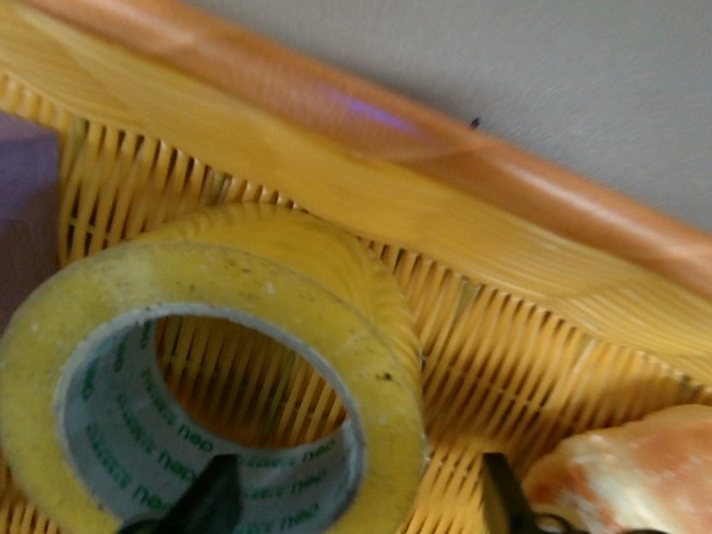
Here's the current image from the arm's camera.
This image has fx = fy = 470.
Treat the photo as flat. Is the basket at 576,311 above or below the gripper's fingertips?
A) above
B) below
A
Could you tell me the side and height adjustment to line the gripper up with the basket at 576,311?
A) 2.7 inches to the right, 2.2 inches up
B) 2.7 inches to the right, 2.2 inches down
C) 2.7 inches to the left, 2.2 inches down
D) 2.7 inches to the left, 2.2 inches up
A
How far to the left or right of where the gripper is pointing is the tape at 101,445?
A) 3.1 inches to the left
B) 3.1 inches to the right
A
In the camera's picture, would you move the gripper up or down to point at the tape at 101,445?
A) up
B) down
A
